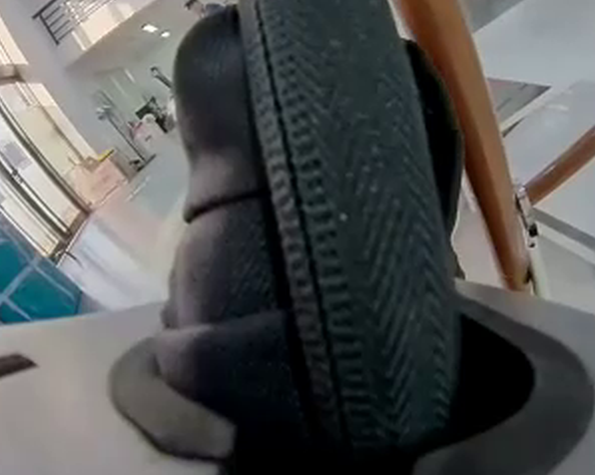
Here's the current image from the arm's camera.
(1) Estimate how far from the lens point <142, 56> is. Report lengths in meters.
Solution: 5.080 m
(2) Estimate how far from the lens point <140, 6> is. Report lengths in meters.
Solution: 4.524 m
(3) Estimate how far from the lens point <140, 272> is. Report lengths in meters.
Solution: 2.195 m
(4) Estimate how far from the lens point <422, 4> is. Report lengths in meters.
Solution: 0.105 m
